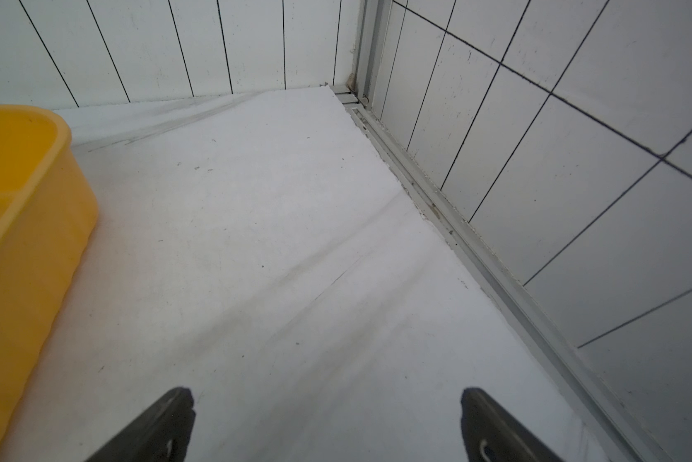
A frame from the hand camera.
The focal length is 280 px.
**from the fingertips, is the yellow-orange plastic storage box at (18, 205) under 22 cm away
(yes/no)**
Yes.

